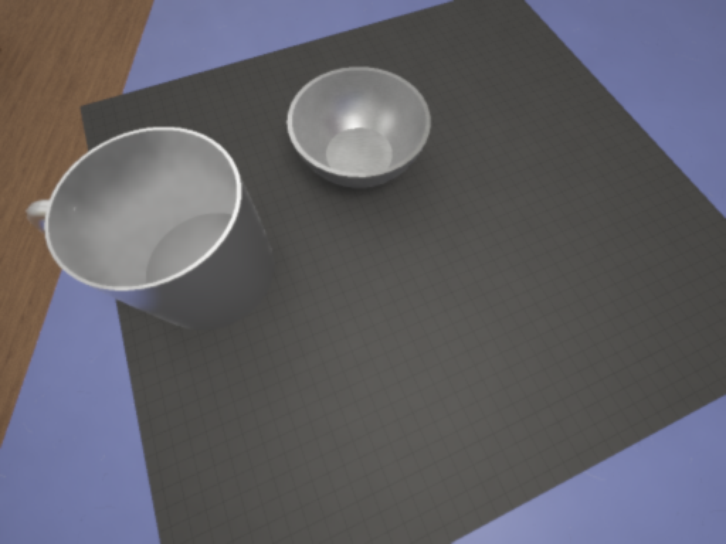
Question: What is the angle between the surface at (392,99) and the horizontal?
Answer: Around 66 deg

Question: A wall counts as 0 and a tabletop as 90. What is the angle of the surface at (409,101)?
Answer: Around 15 deg

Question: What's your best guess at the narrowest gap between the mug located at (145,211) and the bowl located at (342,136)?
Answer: Around 4.6 cm

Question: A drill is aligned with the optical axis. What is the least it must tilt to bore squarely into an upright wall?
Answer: Around 68 deg

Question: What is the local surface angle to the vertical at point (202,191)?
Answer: Around 2 deg

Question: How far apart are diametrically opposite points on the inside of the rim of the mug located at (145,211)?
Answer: Around 8.6 cm

